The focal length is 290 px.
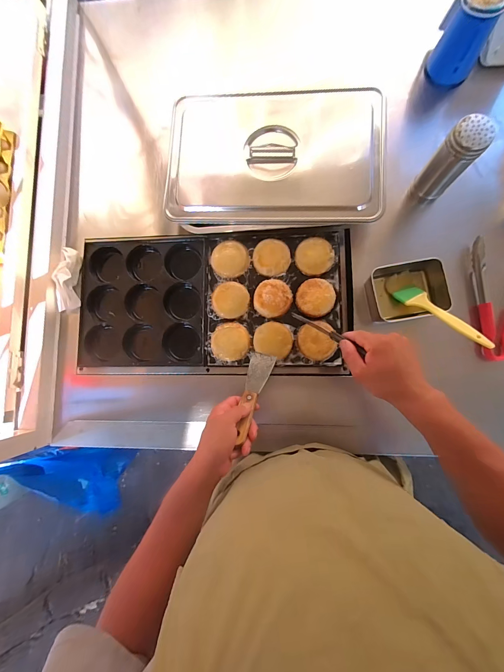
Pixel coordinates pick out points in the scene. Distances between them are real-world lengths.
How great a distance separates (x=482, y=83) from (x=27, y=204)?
1025mm

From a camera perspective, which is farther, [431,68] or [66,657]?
[431,68]

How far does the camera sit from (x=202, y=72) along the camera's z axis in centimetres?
78.3

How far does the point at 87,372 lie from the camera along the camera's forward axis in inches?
25.13

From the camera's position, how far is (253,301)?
0.59 m

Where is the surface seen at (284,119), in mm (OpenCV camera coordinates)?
(68, -454, 600)

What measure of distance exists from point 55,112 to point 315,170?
614mm

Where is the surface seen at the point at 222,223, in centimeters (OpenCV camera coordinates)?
(-6.0, -23.1, 58.7)

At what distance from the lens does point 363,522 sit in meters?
0.27

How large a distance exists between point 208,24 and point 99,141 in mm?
407

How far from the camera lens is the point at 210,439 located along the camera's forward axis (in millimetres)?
414

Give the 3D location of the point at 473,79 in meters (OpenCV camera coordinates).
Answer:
(0.477, -0.555, 0.617)

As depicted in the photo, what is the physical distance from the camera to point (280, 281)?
56.9cm

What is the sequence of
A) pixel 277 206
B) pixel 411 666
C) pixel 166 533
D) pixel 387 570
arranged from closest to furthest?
pixel 411 666 → pixel 387 570 → pixel 166 533 → pixel 277 206

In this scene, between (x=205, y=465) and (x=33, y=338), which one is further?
(x=33, y=338)

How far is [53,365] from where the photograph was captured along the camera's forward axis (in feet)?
2.07

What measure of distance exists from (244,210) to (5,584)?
213.9 cm

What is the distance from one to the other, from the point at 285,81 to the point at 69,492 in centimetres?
138.5

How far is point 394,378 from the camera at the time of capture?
378mm

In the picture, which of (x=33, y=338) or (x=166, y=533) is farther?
(x=33, y=338)

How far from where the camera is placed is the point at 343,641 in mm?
172

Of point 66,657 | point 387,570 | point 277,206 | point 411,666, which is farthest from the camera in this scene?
point 277,206

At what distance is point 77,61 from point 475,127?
2.913 ft
